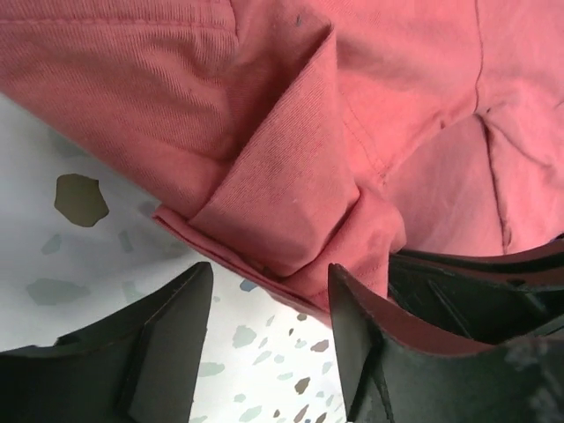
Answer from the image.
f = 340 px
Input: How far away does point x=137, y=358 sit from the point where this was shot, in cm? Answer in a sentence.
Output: The depth of point x=137, y=358 is 7.3 centimetres.
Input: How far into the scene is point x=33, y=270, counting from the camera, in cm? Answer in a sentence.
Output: The estimated depth of point x=33, y=270 from the camera is 12.0 centimetres.
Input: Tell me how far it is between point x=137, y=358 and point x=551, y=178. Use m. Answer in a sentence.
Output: The distance separating point x=137, y=358 and point x=551, y=178 is roughly 0.459 metres.
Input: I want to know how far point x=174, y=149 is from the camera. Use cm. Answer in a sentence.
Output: From where the picture was taken, point x=174, y=149 is about 11.6 centimetres away.
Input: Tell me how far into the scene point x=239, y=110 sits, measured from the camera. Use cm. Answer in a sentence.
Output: From the viewpoint of this photo, point x=239, y=110 is 12.5 centimetres away.
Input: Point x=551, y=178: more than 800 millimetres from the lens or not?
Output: nope
